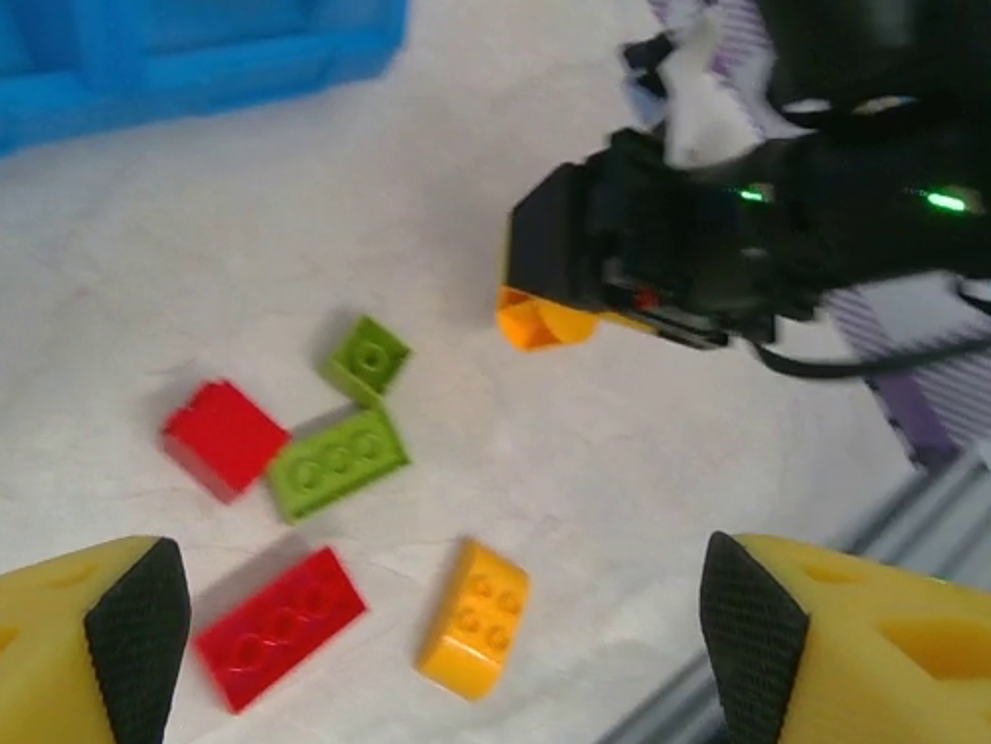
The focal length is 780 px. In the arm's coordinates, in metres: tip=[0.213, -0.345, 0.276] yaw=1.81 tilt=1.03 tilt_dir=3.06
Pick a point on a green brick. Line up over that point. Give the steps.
Green brick: at (333, 464)
Going straight down, the gripper lands at: (125, 663)
Error right in the picture ≈ 0.074 m
Error up in the picture ≈ 0.083 m
Picture right, in the arm's axes = (cos(yaw), sin(yaw)) = (cos(1.81), sin(1.81)) = (-0.237, 0.972)
Picture up, in the arm's axes = (-sin(yaw), cos(yaw)) = (-0.972, -0.237)
Move = error right * picture right + error up * picture up = 0.074 * (-0.237, 0.972) + 0.083 * (-0.972, -0.237) = (-0.098, 0.052) m
Target = tip + move = (0.213, -0.345) + (-0.098, 0.052) = (0.115, -0.293) m
Distance to move = sqrt((-0.098)^2 + 0.052^2) = 0.111 m
Lined up to begin with (within 0.02 m)? 0.111 >= 0.02, so no
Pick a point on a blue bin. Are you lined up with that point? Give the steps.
Blue bin: at (6, 22)
Going straight down, the gripper lands at: (125, 663)
Error right in the picture ≈ -0.103 m
Error up in the picture ≈ 0.272 m
Picture right, in the arm's axes = (cos(yaw), sin(yaw)) = (cos(1.81), sin(1.81)) = (-0.237, 0.972)
Picture up, in the arm's axes = (-sin(yaw), cos(yaw)) = (-0.972, -0.237)
Move = error right * picture right + error up * picture up = -0.103 * (-0.237, 0.972) + 0.272 * (-0.972, -0.237) = (-0.240, -0.165) m
Target = tip + move = (0.213, -0.345) + (-0.240, -0.165) = (-0.027, -0.510) m
Distance to move = sqrt((-0.240)^2 + (-0.165)^2) = 0.291 m
Lined up (within 0.02 m)? 0.291 >= 0.02, so no
